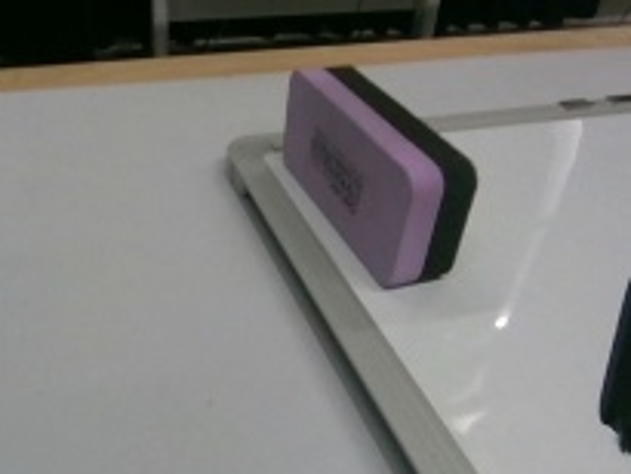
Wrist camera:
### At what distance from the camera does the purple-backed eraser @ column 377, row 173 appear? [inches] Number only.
10.1

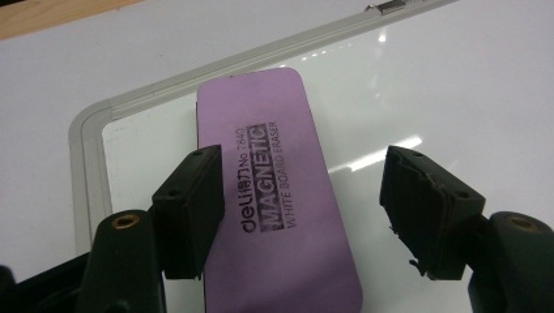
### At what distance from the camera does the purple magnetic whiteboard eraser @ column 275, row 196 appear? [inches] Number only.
3.8

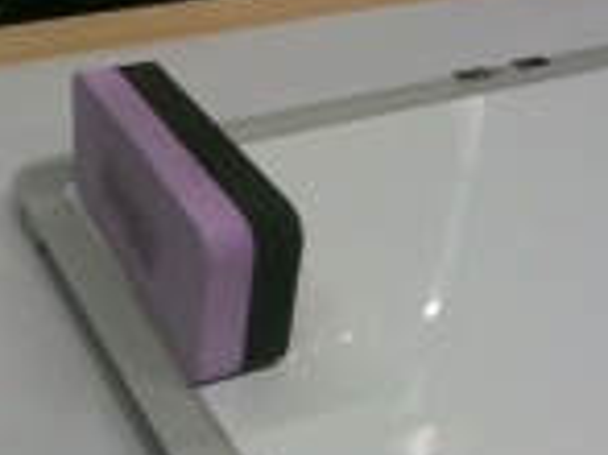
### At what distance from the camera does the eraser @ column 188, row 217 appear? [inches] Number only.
9.0

